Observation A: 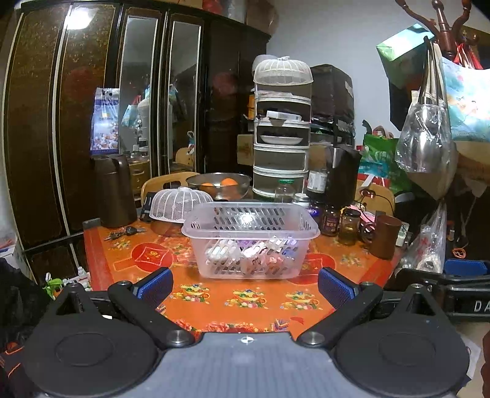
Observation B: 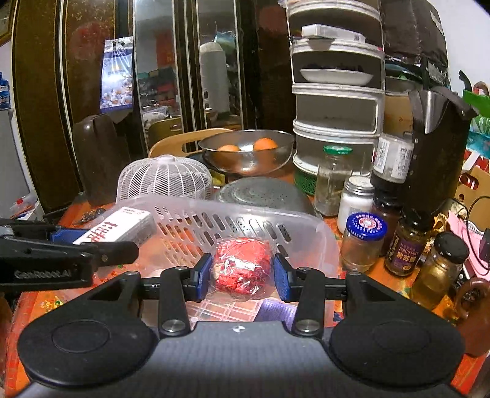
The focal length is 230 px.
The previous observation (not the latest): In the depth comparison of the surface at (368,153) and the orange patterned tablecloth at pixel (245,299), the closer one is the orange patterned tablecloth at pixel (245,299).
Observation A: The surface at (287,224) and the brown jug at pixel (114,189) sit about 23.5 in from each other.
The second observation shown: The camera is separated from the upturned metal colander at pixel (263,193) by 16.8 in.
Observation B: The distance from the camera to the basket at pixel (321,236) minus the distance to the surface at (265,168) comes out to -17.3 in.
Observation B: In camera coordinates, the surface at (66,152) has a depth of 34.4 in.
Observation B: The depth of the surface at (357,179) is 14.6 in.
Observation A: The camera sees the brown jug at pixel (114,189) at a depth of 28.1 in.
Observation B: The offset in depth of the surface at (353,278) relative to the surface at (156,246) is -9.8 in.
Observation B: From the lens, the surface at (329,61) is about 15.3 in away.
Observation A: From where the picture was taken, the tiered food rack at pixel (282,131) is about 33.0 in away.
